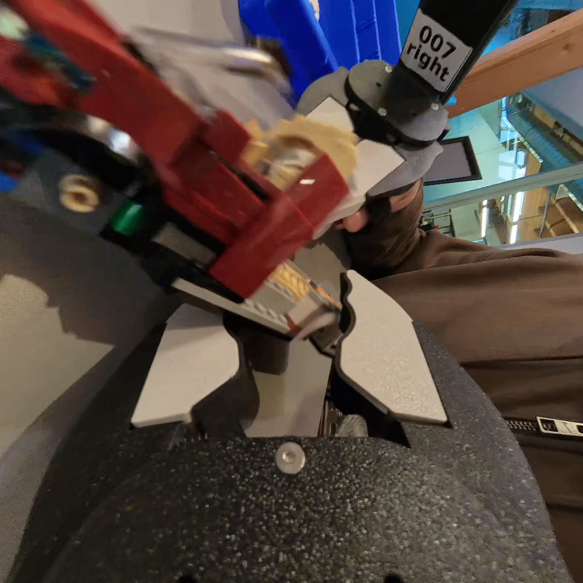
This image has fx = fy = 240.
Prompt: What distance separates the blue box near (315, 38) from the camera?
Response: 198 mm

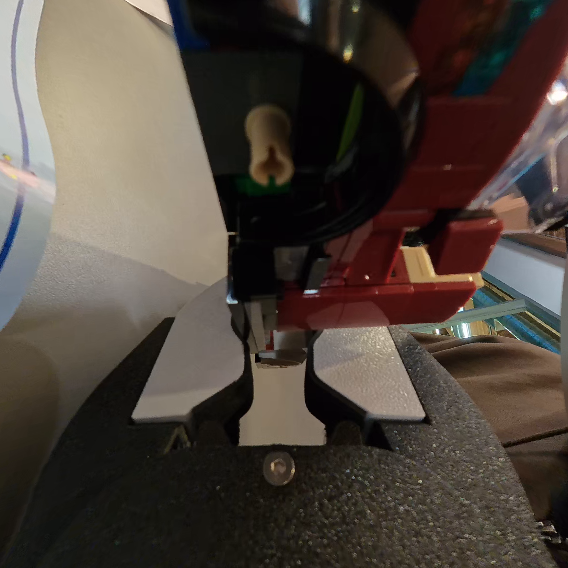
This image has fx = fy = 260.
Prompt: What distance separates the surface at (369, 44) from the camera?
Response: 37 mm

